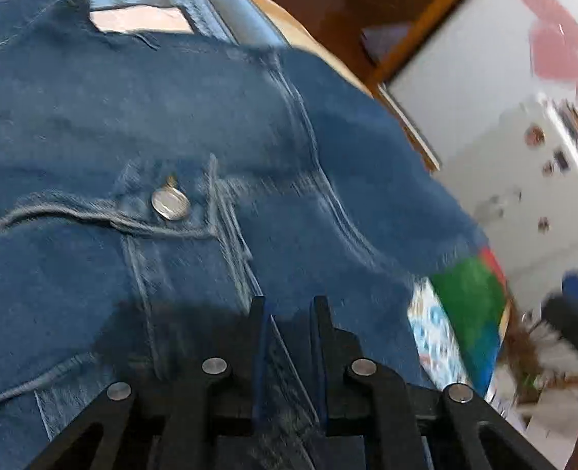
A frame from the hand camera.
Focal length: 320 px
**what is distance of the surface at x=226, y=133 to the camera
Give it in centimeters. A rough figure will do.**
18 centimeters

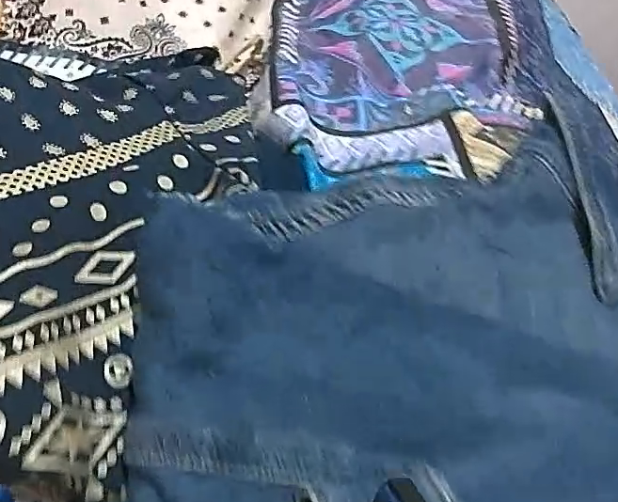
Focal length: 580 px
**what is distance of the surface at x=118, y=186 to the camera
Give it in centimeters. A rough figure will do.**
25 centimeters

